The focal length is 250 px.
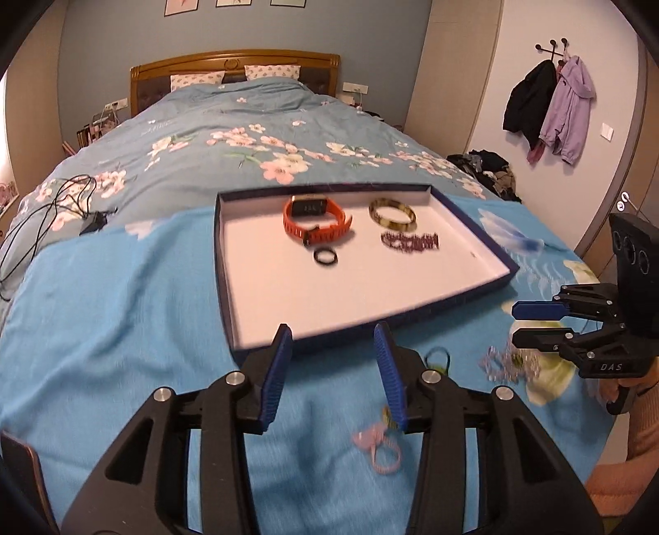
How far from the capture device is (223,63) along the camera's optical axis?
1387 mm

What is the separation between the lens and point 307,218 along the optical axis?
11.09 inches

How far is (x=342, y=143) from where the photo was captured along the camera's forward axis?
869 millimetres

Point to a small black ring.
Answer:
(325, 257)

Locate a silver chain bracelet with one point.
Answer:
(509, 366)

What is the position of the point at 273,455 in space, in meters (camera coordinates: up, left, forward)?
(-0.109, 0.034, 0.113)

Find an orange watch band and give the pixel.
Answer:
[315,224]

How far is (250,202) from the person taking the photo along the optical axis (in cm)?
26.6

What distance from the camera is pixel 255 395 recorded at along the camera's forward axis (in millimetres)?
71

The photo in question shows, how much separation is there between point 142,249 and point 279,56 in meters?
2.132

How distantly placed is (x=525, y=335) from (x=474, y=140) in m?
2.066

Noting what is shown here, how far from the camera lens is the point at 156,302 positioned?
0.169 m

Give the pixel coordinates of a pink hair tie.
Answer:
[381,449]

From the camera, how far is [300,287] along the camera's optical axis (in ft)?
0.689

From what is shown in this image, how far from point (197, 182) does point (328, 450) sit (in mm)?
469

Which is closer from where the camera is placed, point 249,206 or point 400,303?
point 400,303

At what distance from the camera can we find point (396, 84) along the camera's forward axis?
6.619ft

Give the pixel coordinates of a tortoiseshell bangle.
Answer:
(391, 212)

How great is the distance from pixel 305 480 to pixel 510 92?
2.142 m

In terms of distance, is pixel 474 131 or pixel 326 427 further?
pixel 474 131

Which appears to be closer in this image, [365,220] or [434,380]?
[434,380]

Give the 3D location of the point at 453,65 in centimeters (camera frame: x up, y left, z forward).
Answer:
(176.0, -106.3, 151.2)

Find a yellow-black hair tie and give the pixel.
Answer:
(437, 356)
